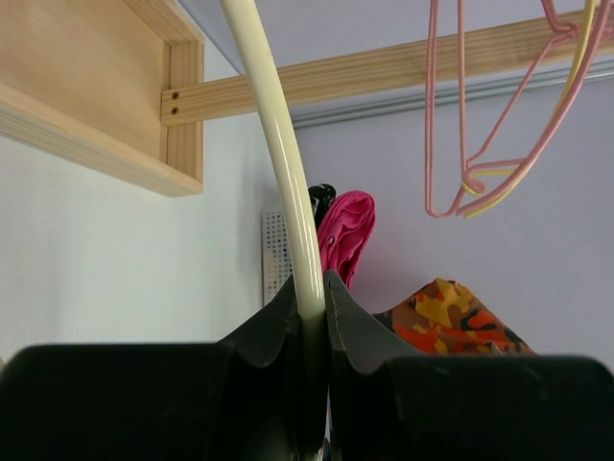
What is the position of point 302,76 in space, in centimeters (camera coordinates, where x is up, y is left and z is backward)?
(18.7, 1.1, -45.1)

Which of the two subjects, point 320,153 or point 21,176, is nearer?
point 21,176

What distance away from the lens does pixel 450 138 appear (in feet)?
3.16

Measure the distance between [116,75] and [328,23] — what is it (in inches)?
16.88

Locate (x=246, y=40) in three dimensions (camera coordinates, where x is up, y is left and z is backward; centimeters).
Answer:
(4.2, 1.5, -8.2)

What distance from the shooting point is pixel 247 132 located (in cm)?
80.0

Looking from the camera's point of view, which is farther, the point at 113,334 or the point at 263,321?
the point at 113,334

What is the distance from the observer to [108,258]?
1.325 ft

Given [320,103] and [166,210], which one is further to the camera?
[320,103]

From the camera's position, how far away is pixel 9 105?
0.27 m

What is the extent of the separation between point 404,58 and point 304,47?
41.3 cm

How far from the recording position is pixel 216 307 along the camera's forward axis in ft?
1.99

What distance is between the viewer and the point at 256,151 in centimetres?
83.7

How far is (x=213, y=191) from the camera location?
636mm

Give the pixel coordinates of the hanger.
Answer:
(279,144)

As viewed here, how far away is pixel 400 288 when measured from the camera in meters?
0.94

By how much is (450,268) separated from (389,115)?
438mm
